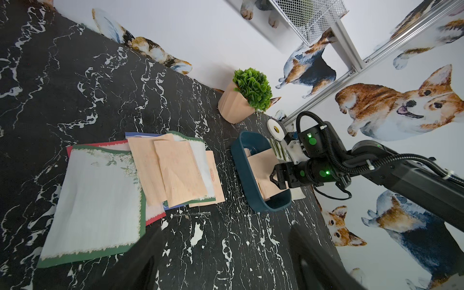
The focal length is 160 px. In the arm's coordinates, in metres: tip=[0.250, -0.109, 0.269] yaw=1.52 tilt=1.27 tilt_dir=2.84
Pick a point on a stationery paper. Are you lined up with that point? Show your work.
Stationery paper: at (97, 228)
Spot straight below the gripper: (123, 268)
Offset right in the picture ≈ -0.054 m
Offset up in the picture ≈ 0.043 m
Picture right, in the arm's axes = (cos(yaw), sin(yaw)) = (cos(1.52), sin(1.52)) = (0.051, 0.999)
Picture up, in the arm's axes = (-sin(yaw), cos(yaw)) = (-0.999, 0.051)
Move = offset right × picture right + offset up × picture up = -0.054 × (0.051, 0.999) + 0.043 × (-0.999, 0.051) = (-0.046, -0.052) m
Target = tip + move = (0.250, -0.109) + (-0.046, -0.052) = (0.204, -0.161) m
Distance to move = √((-0.046)² + (-0.052)²) = 0.069 m
Lined up (within 0.02 m)? 0.069 ≥ 0.02, so no
